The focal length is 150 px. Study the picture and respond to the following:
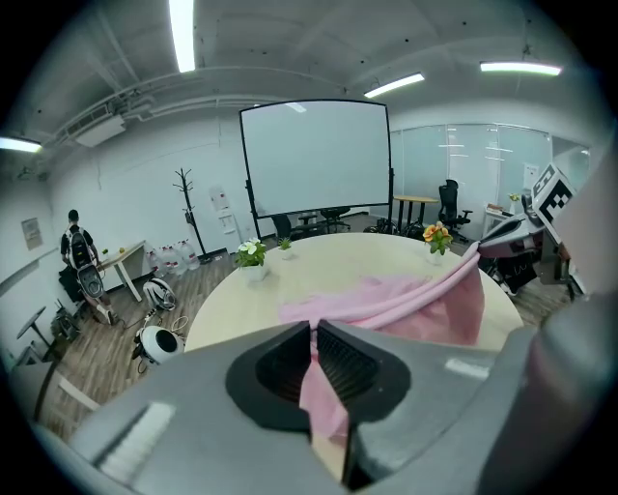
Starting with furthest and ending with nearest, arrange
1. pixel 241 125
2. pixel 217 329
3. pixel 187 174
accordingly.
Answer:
1. pixel 187 174
2. pixel 241 125
3. pixel 217 329

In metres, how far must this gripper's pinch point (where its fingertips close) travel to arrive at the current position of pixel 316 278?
0.37

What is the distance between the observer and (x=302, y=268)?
1.790 ft

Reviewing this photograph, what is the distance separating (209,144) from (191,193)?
97.7 centimetres

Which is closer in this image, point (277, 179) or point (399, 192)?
point (277, 179)

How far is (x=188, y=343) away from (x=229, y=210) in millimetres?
2702

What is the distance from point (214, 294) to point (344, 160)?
121.2cm

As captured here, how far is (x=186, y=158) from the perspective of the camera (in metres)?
1.88

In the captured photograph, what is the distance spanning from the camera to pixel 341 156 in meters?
1.03

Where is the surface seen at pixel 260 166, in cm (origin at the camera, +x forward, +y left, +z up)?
(100.6, 39.4, 64.7)

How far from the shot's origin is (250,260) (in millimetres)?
428

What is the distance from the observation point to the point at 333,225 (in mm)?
3415

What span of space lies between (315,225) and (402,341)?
4.198 ft

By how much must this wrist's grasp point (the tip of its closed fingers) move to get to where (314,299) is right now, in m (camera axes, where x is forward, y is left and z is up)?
(0.267, 0.000, -0.077)

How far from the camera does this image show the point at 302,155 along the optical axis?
100.1 cm

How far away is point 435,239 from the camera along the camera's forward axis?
0.41 meters

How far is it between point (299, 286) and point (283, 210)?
873 millimetres

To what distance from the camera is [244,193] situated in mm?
2604

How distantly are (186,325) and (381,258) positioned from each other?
1.79 m

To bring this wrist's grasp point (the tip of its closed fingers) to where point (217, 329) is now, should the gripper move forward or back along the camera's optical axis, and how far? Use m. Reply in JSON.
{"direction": "forward", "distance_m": 0.199}

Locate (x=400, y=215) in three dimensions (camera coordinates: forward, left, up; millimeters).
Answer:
(2586, -1760, 697)

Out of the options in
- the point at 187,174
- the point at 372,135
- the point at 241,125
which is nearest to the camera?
the point at 241,125

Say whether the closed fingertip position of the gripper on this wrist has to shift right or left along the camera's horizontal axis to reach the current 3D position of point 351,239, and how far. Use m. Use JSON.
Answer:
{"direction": "right", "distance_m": 0.207}

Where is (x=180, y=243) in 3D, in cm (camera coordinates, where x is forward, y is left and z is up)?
(212.7, 238.1, 13.1)

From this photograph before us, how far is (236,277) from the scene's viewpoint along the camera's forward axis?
0.52 meters

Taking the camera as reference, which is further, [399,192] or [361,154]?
[399,192]

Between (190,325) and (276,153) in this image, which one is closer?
(276,153)
